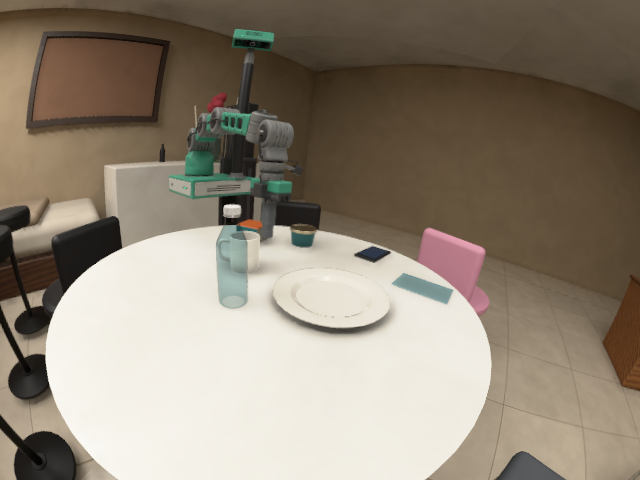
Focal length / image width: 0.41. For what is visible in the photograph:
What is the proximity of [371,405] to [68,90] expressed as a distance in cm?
375.3

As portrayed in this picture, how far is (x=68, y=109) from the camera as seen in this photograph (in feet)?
5.535

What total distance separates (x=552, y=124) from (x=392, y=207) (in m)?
3.118

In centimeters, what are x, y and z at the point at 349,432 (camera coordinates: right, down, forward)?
(3.6, 23.4, 25.4)

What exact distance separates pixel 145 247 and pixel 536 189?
14.426 ft

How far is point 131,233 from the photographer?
6.261 ft

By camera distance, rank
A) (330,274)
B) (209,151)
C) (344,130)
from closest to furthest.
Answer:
(330,274)
(209,151)
(344,130)

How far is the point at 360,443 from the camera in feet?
0.782

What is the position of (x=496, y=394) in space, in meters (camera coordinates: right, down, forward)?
(0.986, 0.863, 1.033)

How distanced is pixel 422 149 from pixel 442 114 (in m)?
0.695

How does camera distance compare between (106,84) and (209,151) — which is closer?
(209,151)

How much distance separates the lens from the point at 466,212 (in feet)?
11.893

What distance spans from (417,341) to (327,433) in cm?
26.1

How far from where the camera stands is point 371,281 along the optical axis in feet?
2.089

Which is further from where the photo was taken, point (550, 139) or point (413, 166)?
point (413, 166)

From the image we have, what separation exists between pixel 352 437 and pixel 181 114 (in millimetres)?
3931

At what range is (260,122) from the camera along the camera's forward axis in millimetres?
616

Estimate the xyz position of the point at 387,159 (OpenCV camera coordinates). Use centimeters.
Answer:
(117.9, -140.6, 428.4)

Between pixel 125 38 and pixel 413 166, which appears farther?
pixel 413 166

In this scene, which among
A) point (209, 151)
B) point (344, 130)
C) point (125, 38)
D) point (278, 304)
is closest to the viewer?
point (278, 304)

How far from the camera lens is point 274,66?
3.921 meters

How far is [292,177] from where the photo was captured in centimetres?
517.5

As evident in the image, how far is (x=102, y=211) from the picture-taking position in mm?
2483
